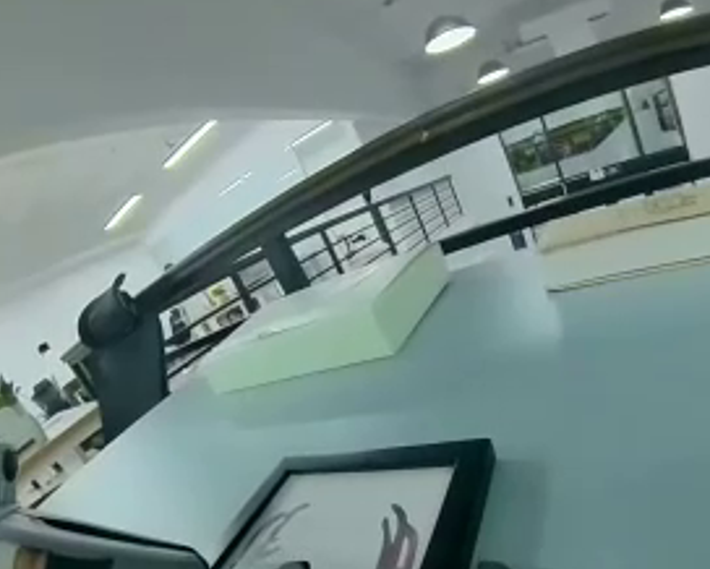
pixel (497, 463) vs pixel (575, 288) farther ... pixel (575, 288)
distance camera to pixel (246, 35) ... 315cm
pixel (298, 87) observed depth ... 379cm
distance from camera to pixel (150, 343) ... 105cm
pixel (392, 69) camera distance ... 516cm
